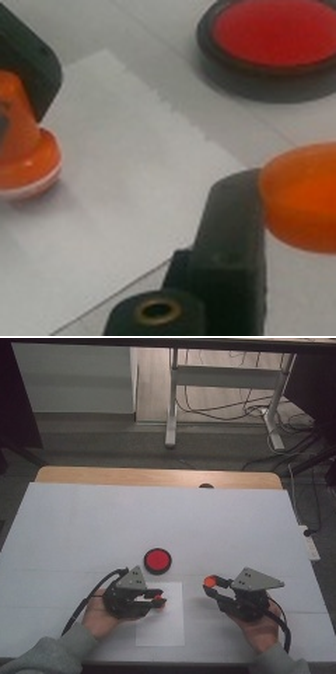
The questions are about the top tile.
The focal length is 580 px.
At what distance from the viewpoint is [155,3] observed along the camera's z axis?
0.919ft

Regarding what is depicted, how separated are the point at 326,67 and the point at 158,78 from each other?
0.222 feet

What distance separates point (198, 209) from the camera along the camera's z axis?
0.186 metres

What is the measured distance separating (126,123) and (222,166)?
43 millimetres

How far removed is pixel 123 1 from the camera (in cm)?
28.4

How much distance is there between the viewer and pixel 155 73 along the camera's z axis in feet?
0.792

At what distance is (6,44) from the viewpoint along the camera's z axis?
0.181 m

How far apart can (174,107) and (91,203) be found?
5.3 cm

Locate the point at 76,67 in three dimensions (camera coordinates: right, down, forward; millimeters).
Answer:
(-36, -41, 250)

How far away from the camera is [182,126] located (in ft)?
0.710

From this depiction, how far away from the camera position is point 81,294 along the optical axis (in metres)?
0.170

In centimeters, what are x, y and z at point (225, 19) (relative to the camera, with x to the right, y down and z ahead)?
(2.4, -6.2, 24.3)

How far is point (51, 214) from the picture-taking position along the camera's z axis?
0.633 ft

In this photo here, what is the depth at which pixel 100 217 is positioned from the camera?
0.623 feet

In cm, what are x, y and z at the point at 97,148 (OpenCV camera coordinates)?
(-2.4, -0.7, 21.3)

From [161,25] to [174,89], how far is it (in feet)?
0.155

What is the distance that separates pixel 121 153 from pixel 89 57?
63mm
